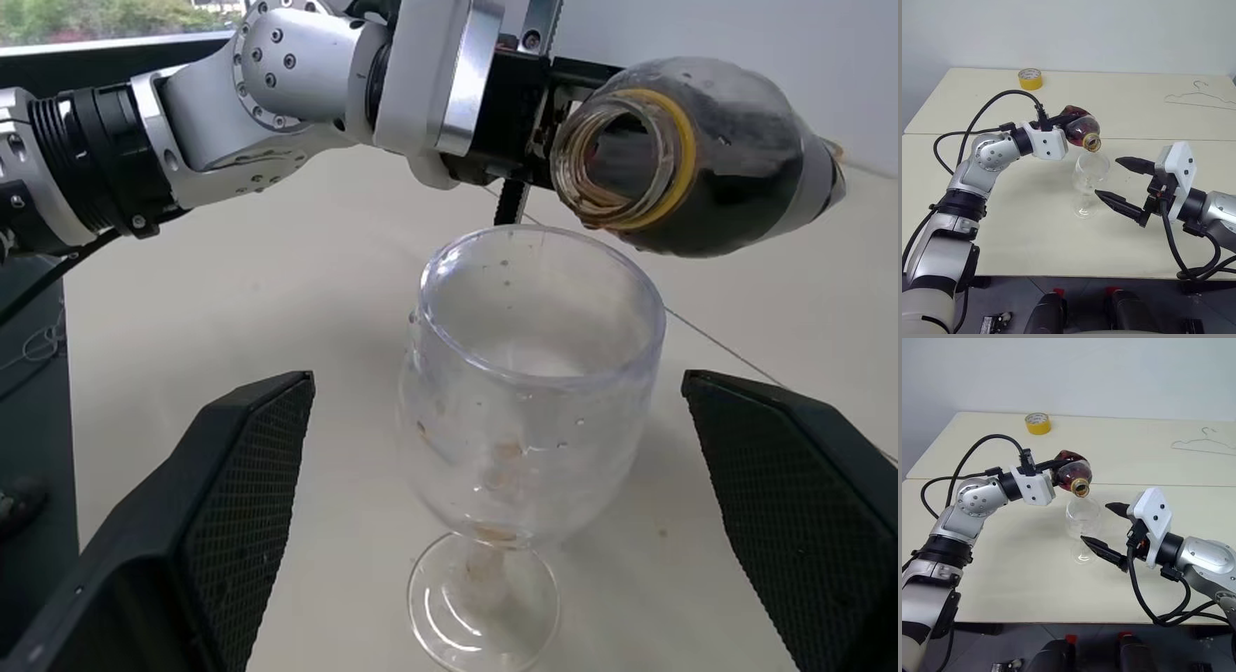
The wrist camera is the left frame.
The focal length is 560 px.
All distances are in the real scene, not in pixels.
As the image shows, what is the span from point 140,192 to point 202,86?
55mm

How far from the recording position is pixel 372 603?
0.24 metres

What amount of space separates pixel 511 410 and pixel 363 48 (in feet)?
0.50

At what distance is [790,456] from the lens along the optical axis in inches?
2.88

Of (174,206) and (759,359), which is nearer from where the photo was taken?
(174,206)

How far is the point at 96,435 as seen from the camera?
0.32 metres

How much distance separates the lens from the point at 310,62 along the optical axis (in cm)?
21.2

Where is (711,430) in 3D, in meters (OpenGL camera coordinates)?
(0.046, -0.016, -0.095)

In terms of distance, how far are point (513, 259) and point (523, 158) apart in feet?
0.19

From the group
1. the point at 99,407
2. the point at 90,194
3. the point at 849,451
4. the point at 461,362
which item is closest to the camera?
the point at 849,451

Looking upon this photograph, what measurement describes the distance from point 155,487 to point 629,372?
3.80 inches

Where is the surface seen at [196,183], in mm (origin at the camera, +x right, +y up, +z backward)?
(-113, 72, -252)

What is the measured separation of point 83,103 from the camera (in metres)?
0.23

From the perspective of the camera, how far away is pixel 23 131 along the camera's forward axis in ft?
0.73

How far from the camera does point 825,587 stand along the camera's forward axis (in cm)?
6.7

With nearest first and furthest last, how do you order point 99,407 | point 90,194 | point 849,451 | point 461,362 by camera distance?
1. point 849,451
2. point 461,362
3. point 90,194
4. point 99,407

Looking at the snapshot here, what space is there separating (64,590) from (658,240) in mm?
139

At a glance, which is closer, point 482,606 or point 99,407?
point 482,606

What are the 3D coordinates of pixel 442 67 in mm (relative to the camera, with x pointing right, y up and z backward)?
(0, 84, -169)

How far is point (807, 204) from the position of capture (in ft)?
0.52

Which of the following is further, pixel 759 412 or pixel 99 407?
pixel 99 407

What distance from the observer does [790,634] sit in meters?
0.07

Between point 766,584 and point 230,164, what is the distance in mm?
252
